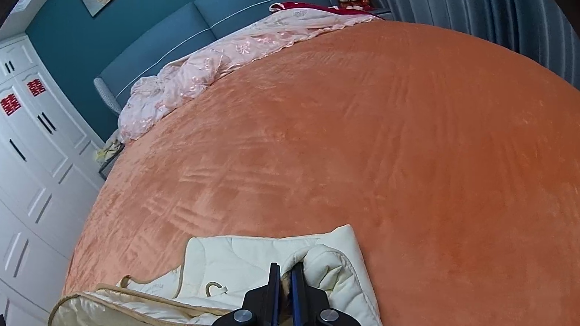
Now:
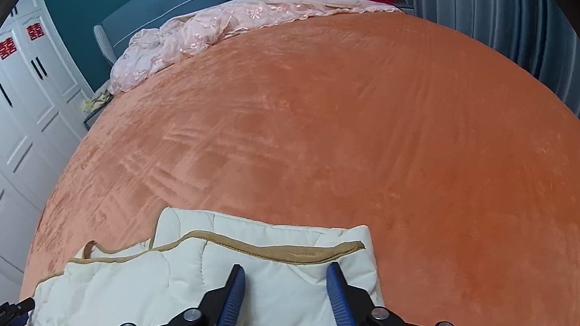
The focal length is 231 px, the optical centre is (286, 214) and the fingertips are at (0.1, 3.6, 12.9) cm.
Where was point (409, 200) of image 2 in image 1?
[393, 199]
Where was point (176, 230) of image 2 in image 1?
[201, 255]
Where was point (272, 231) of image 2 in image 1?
[278, 243]
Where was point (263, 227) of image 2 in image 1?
[271, 241]
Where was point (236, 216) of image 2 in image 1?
[250, 236]
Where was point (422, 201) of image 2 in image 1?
[405, 197]
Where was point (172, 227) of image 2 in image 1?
[198, 253]
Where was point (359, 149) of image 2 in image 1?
[346, 163]
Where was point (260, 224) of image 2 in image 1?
[269, 239]
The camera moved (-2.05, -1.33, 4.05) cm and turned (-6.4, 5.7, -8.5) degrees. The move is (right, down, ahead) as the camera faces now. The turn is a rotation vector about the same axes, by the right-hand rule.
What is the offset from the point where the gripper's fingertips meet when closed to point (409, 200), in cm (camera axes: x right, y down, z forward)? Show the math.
Same point in image 1: (393, 199)
Lens distortion: too large to triangulate
Depth ≈ 18.4 cm
Right of the camera ≈ 11.0 cm
Down from the camera ≈ -1.2 cm
From the fingertips = (right, down, depth) - fingertips = (11.0, -1.2, 18.4) - (0.1, 3.6, 12.9) = (10.9, -4.8, 5.5) cm
Between the fingers? no
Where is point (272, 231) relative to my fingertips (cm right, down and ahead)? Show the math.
Same point in image 1: (278, 243)
Lens distortion: small
With the camera's turn undone = (278, 243) rotated by (6.4, -5.7, 8.5) degrees = (253, 214)
Disparity in x = 253 - 272 = -19 px
Pixels from centre = 253 - 286 = -33 px
Depth = (focal length * move right - pixels from centre * move ahead) / disparity = (231 * (-2.05) - (-33) * 4.05) / (-19) = (-473.55 - (-133.65)) / (-19) = -339.9 / (-19) = 17.9 cm
Right of the camera = (x - centre x) * depth / focal length = (272 - 286) * 17.9 / 231 = -1.1 cm
Down from the camera = (y - centre y) * depth / focal length = (231 - 214) * 17.9 / 231 = 1.3 cm
From the fingertips = (right, down, depth) - fingertips = (-1.1, 1.3, 17.9) - (0.1, 3.6, 12.9) = (-1.2, -2.3, 5.0) cm
Between the fingers? no
